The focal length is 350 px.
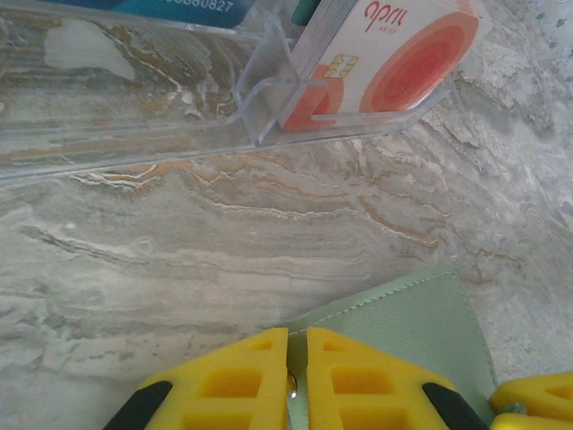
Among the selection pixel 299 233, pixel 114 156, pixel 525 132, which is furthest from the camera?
pixel 525 132

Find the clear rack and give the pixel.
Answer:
[260, 90]

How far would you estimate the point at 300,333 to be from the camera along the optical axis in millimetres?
101

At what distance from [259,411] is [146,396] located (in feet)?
0.065

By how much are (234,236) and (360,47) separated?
0.069m

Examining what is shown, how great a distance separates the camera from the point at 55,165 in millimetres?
83

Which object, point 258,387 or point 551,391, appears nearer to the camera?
point 258,387

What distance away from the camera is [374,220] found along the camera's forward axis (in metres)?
0.143

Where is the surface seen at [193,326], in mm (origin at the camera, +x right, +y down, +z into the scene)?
(-25, 29, 91)

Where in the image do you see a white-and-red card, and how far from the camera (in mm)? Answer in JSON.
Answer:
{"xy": [394, 54], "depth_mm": 120}

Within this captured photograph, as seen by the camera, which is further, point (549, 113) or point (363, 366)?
point (549, 113)

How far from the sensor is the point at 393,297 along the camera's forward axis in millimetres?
117

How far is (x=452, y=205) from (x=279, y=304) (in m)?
0.120

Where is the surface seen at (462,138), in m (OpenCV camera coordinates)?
(0.104, -0.047, 0.212)

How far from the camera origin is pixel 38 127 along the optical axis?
8.3 centimetres

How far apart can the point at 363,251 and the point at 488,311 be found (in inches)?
3.44

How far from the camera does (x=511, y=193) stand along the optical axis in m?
0.231

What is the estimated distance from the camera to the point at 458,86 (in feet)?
0.759

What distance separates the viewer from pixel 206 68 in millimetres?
117
